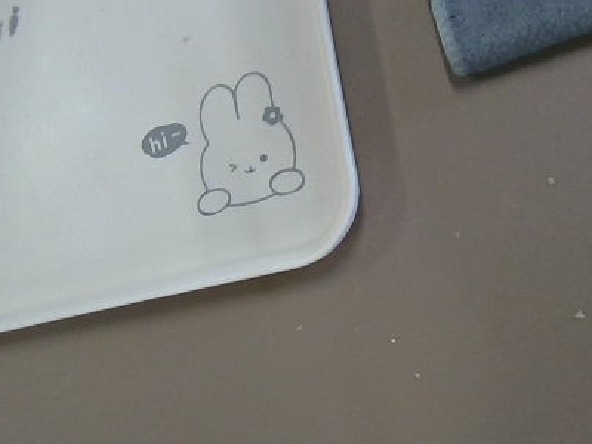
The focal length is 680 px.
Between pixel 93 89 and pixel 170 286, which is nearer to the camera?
pixel 170 286

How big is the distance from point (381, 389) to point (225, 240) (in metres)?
0.106

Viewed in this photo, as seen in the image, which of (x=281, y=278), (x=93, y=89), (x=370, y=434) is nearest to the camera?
(x=370, y=434)

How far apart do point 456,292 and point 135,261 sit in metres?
0.169

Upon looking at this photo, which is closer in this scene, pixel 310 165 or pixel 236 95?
pixel 310 165

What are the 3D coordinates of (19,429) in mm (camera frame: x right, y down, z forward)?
(-150, 114, 391)

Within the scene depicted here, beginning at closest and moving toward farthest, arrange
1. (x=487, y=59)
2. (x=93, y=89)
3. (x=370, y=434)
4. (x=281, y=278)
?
1. (x=487, y=59)
2. (x=370, y=434)
3. (x=281, y=278)
4. (x=93, y=89)

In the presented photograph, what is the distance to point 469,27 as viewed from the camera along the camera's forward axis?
0.949ft

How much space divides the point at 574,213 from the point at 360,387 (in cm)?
12.2

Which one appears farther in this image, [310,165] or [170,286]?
[170,286]

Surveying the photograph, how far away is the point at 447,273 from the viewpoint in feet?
0.975

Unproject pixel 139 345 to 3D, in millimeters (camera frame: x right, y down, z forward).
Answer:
(-80, 64, 362)

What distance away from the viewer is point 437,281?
0.981 feet

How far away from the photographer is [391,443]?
30.3 centimetres

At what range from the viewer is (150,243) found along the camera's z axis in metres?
0.362

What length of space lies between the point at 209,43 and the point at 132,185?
0.084m

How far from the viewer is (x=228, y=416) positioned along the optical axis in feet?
1.108

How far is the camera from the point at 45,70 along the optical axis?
15.81 inches

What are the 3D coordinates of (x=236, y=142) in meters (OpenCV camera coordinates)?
(-0.029, -0.039, 0.346)

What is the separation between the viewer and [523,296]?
0.927ft

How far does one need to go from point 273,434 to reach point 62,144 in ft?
0.644

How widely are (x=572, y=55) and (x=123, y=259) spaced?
24.2 cm

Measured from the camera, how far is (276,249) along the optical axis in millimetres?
330
